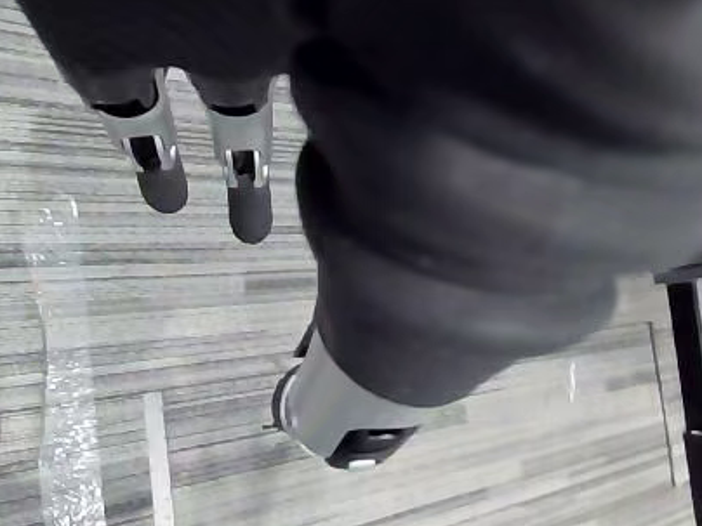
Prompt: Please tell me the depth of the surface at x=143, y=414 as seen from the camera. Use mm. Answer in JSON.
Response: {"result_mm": 536}

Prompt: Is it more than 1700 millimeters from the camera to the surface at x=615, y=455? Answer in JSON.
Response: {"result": false}

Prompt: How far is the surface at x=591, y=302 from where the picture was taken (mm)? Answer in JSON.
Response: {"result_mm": 70}

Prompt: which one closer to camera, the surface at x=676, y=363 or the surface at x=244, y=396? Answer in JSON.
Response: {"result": "surface at x=244, y=396"}

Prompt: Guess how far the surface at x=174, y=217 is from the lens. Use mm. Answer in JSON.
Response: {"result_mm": 589}

